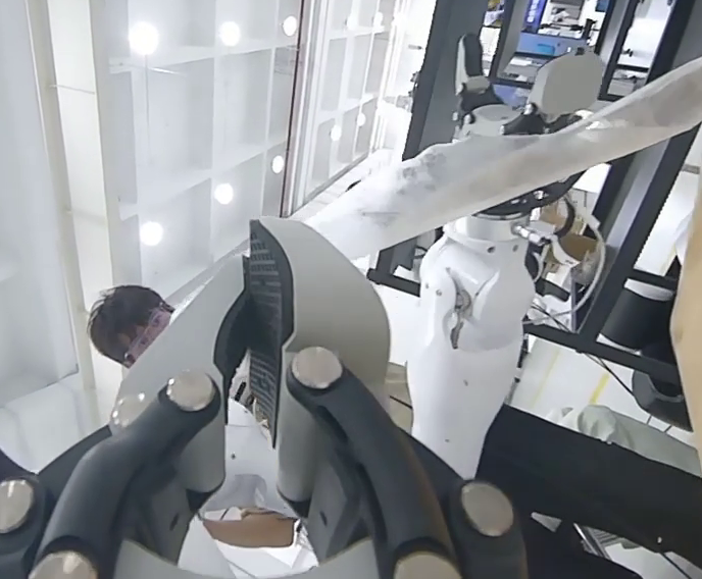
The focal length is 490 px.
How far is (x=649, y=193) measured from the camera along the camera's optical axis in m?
0.712

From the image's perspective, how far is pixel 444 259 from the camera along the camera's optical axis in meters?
0.509

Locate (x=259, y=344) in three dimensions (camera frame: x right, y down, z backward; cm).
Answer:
(-2.1, 1.3, -11.2)

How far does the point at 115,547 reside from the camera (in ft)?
0.203

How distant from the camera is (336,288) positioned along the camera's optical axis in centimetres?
10.4

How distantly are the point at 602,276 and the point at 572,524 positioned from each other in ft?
1.673

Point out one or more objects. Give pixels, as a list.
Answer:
- tape strip [550, 144]

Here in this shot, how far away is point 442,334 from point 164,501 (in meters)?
0.457

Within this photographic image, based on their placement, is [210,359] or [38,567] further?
[210,359]

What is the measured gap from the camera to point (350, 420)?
80 millimetres

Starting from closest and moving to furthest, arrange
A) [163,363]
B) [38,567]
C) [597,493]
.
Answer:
[38,567] → [163,363] → [597,493]

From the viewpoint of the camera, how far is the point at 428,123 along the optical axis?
74.5 cm

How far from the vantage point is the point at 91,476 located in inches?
2.61

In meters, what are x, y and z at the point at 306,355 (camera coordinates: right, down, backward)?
(-0.008, 0.012, -0.088)

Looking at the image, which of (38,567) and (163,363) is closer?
(38,567)

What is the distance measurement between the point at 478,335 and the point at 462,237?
0.095m

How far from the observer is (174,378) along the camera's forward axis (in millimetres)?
82

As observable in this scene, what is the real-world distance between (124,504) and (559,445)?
1086 millimetres
